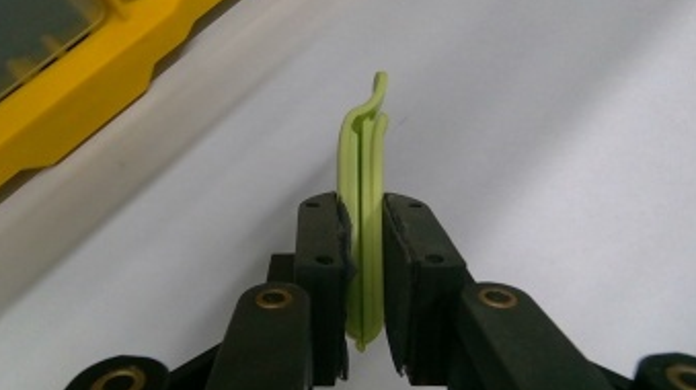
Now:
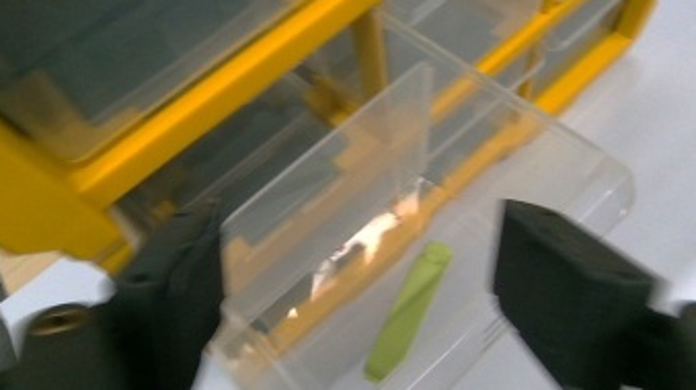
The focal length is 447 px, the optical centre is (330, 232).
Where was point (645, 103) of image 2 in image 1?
out of view
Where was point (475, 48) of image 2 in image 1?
out of view
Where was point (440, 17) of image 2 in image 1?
out of view
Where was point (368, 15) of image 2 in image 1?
out of view
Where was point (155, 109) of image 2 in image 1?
out of view
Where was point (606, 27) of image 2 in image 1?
out of view
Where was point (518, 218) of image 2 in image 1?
on the gripper
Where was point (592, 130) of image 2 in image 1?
out of view
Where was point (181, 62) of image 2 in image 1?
out of view
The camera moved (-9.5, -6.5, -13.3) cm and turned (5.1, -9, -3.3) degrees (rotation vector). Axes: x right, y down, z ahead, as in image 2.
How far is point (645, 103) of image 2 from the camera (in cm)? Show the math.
Same point in image 1: out of view, so can't triangulate
Depth ≈ 35.4 cm
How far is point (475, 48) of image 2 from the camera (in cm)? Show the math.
Same point in image 1: out of view, so can't triangulate
Depth ≈ 23.4 cm
